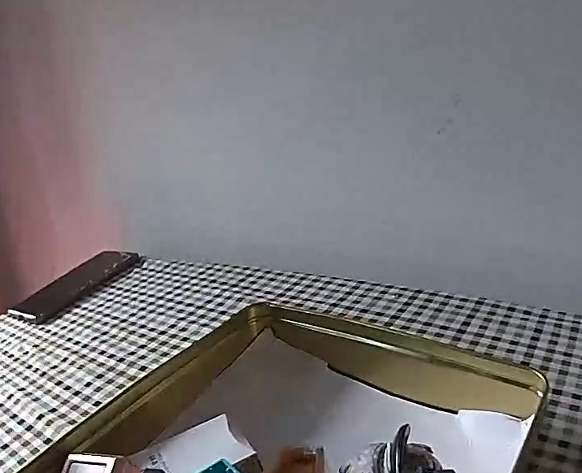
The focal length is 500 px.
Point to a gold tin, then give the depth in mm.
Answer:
(397, 351), 261 mm

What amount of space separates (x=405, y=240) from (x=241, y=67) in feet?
0.717

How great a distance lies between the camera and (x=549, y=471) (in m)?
0.213

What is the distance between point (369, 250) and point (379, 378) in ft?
0.618

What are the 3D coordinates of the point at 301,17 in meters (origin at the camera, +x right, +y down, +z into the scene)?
(0.009, -0.189, 0.399)

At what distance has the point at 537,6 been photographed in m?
0.296

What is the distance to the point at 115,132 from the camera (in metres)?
0.577

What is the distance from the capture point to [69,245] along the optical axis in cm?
72.4

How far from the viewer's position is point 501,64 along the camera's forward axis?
327mm

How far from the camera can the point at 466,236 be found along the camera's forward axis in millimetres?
390

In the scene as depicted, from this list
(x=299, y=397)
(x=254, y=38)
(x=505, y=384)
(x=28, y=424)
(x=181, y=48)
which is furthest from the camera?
(x=181, y=48)

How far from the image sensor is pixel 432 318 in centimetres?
37.2

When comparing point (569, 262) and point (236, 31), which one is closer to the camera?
point (569, 262)

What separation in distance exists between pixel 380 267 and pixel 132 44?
361 millimetres

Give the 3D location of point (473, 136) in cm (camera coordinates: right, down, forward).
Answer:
(13.6, -8.1, 35.9)

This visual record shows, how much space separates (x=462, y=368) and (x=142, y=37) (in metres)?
0.462

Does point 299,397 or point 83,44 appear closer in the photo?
point 299,397

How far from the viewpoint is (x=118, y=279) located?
531 mm
